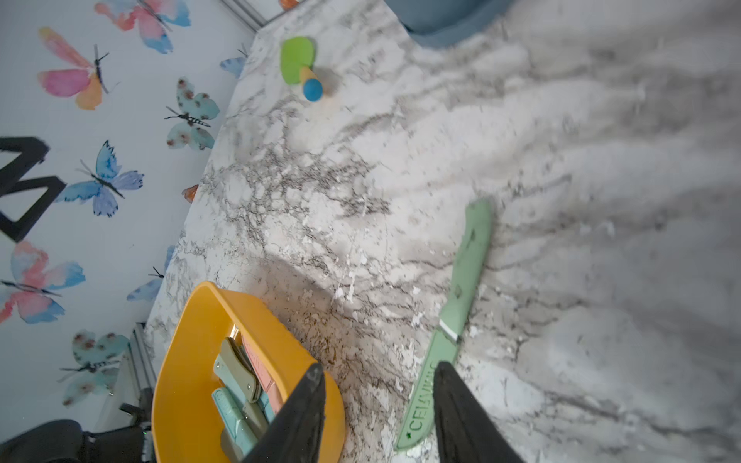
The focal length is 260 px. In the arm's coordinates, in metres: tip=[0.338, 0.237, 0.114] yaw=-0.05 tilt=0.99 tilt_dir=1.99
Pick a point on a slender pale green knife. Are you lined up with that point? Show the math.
Slender pale green knife: pixel (418, 421)
Where the gripper would land if lowered vertically: (462, 361)
Offset right in the image ~ -0.033 m
Offset up in the image ~ -0.037 m
Image right, in the arm's axes = (cos(yaw), sin(yaw)) = (cos(-0.05), sin(-0.05)) = (0.999, -0.050)
Image up, in the arm's axes = (-sin(yaw), cos(yaw)) = (0.050, 0.999)
Move = offset right * image right + offset up * image up = -0.033 * (0.999, -0.050) + (-0.037) * (0.050, 0.999) = (-0.035, -0.035) m
Goal = tip + move = (0.338, 0.237) + (-0.035, -0.035) = (0.303, 0.202) m
Distance to move = sqrt((-0.035)**2 + (-0.035)**2) = 0.049 m
Lined up (within 0.02 m)? 0.049 >= 0.02, so no
